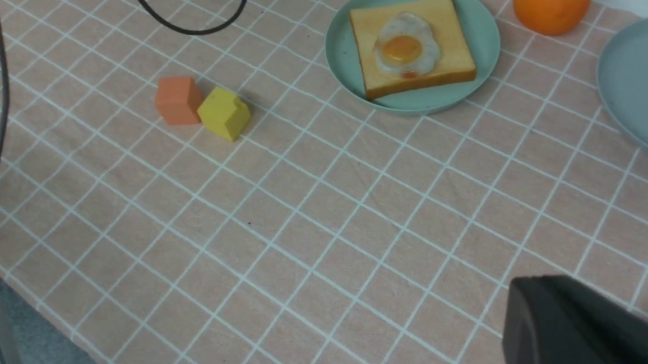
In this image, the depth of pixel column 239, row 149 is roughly 53.5 cm.
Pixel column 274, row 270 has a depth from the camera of 46.4 cm.
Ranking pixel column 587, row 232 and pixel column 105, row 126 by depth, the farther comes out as pixel column 105, row 126.
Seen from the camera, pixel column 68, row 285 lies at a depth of 48.1 cm.
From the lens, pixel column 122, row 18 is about 65.2 cm away.
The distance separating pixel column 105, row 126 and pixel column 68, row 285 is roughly 18.1 cm.
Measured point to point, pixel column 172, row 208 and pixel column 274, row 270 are 12.6 cm apart.
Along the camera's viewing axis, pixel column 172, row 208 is 50.9 cm out.
